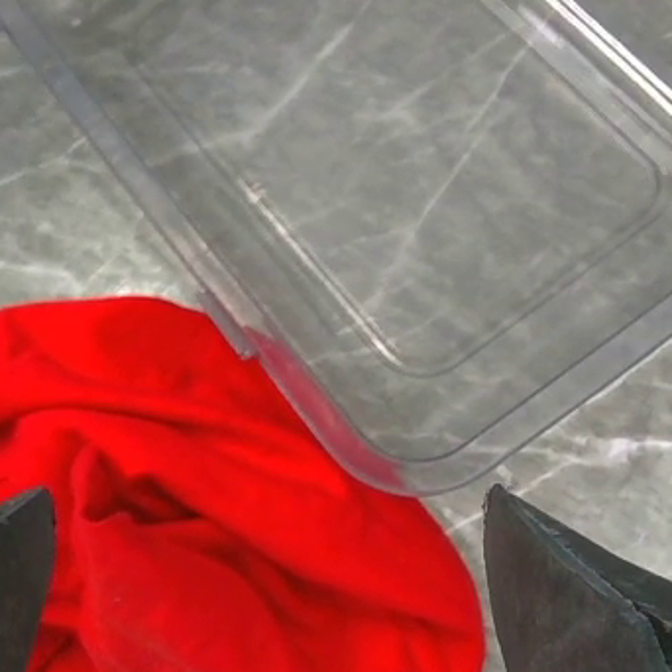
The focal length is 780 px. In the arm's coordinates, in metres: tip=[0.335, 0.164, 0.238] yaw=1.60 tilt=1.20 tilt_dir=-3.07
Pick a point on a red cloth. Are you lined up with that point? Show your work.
Red cloth: at (270, 596)
Going straight down, the gripper lands at: (329, 594)
Error right in the image ~ -0.024 m
Error up in the image ~ -0.001 m
Image right, in the arm's axes = (cos(yaw), sin(yaw)) = (cos(1.60), sin(1.60)) = (-0.029, 1.000)
Image up, in the arm's axes = (-sin(yaw), cos(yaw)) = (-1.000, -0.029)
Move = error right * image right + error up * image up = -0.024 * (-0.029, 1.000) + (-0.001) * (-1.000, -0.029) = (0.002, -0.024) m
Target = tip + move = (0.335, 0.164) + (0.002, -0.024) = (0.337, 0.140) m
Distance to move = sqrt(0.002**2 + (-0.024)**2) = 0.024 m
Lined up (within 0.02 m)? 0.024 >= 0.02, so no
